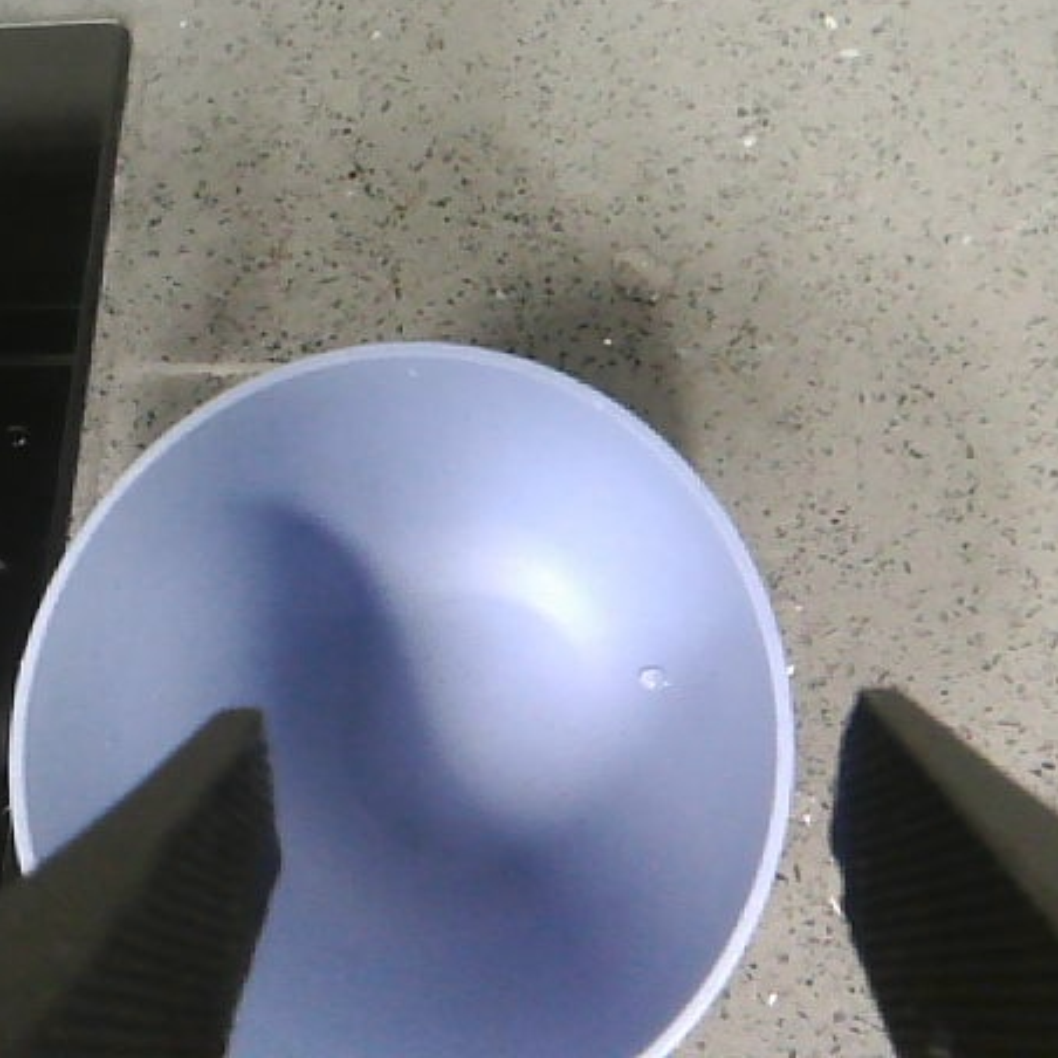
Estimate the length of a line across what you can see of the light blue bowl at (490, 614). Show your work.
True size ~ 14.6 cm
Edges: (17, 701), (787, 701)
Size in pixels = 787 - 17 = 770 px
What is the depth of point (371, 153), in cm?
32.5
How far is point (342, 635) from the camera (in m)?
0.279
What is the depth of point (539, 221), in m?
0.314
